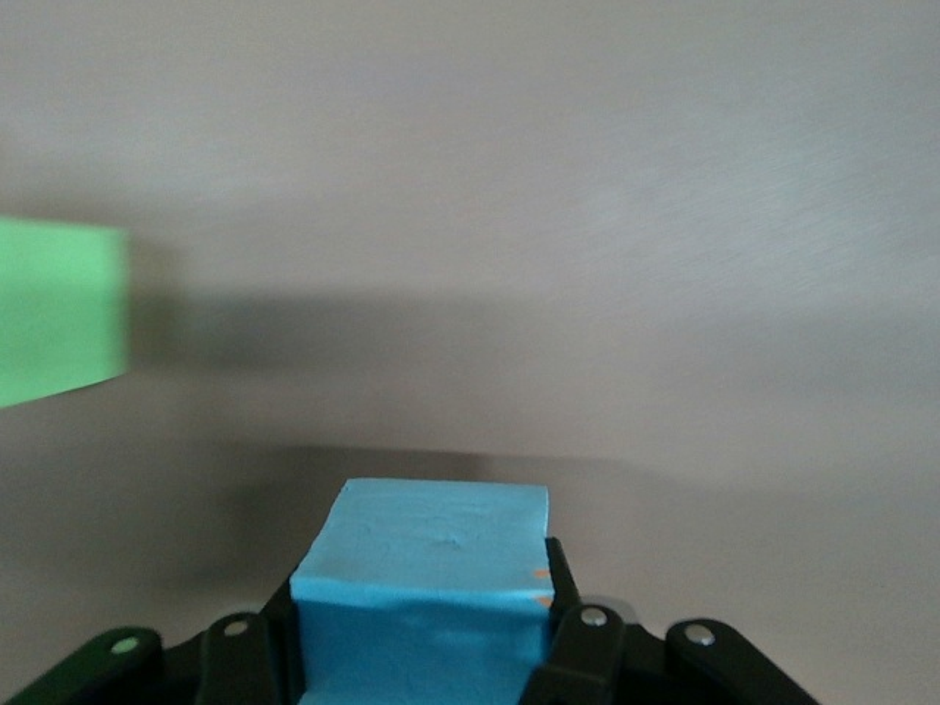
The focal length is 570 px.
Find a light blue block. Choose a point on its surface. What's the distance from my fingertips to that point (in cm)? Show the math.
Where the fingertips would meet: at (436, 561), depth: about 16.4 cm
Light blue block: at (422, 594), depth: about 12.0 cm
Forward = object depth - fingertip depth = 12.0 - 16.4 = -4.4 cm
Right of the fingertips: about 0.0 cm
Down from the fingertips: about -0.9 cm
Total distance = sqrt(forward^2 + right^2 + down^2) = sqrt((-4.4)^2 + 0.0^2 + (-0.9)^2) = 4.5 cm
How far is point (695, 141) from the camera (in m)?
0.204
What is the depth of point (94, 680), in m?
0.096
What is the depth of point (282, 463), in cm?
23.2
